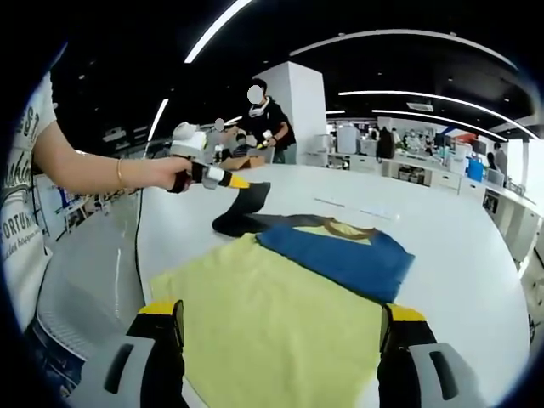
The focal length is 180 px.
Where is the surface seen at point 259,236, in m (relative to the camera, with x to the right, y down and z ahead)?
(-0.043, 0.036, 0.394)

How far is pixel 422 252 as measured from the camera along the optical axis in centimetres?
29.0

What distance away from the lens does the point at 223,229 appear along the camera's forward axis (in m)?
0.46

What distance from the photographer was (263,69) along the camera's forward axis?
267.4 cm

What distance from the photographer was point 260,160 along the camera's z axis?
1482 millimetres

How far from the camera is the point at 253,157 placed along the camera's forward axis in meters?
1.44

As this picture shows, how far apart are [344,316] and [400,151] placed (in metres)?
5.12

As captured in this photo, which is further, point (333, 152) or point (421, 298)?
point (333, 152)

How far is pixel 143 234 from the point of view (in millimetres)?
469

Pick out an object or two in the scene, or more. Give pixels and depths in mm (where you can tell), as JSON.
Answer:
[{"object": "dark sleeve", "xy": [246, 212]}, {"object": "blue chest band", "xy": [340, 255]}, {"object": "white sheet", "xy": [357, 211], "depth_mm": 507}, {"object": "person", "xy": [265, 119], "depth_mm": 1448}, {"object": "white table", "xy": [459, 246]}]

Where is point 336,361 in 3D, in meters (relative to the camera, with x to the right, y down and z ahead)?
(0.062, 0.155, 0.145)

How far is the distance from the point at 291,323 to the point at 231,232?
29.1 centimetres

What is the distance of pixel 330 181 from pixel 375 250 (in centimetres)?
60.1

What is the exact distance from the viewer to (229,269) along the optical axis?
310mm

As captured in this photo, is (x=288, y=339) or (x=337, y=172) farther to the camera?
(x=337, y=172)

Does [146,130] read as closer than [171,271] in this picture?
No

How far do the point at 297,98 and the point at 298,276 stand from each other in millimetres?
2963

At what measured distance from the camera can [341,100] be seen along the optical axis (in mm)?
4628
